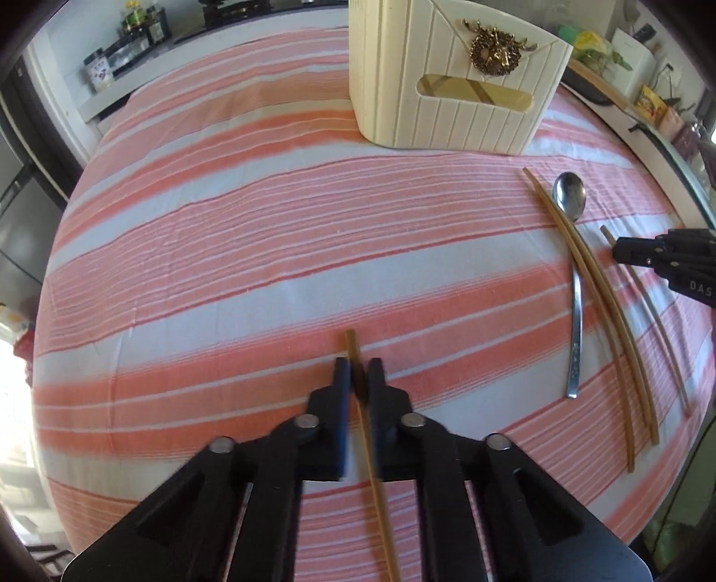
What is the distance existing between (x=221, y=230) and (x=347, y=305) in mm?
93

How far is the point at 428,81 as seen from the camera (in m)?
0.134

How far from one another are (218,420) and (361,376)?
0.243ft

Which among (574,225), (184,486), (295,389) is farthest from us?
(574,225)

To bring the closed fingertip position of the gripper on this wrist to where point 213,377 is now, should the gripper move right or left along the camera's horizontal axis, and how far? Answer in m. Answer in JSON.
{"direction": "left", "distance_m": 0.070}

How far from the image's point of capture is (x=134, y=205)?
6.57 inches

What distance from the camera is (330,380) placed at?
0.123 m

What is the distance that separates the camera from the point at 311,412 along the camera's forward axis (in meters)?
0.087

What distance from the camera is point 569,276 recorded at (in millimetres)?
147

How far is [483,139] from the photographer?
17.9 cm

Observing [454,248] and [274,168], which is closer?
[454,248]

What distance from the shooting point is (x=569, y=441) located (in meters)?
0.105

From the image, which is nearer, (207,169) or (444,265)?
(444,265)

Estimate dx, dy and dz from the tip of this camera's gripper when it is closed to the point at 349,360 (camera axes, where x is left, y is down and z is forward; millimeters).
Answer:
(3, -5, -4)

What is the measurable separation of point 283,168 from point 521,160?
7.90 inches

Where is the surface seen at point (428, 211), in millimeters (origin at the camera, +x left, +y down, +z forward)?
(-45, -53, 163)

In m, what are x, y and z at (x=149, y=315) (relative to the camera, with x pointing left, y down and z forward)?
(0.123, 0.011, 0.132)

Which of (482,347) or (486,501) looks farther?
(482,347)

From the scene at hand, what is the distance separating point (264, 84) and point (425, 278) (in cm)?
29.3

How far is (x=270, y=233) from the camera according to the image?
153mm

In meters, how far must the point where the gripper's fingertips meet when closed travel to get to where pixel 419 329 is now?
0.037

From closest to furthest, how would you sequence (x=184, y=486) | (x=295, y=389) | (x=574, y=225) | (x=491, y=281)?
(x=184, y=486) → (x=295, y=389) → (x=491, y=281) → (x=574, y=225)

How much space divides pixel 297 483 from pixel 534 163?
0.920 ft

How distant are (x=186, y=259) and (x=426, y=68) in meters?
0.192

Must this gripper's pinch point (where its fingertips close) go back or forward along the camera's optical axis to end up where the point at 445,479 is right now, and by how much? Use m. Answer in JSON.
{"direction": "back", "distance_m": 0.076}

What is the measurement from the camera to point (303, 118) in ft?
0.661

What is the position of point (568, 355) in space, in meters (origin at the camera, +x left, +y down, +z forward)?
(-0.126, 0.035, 0.125)
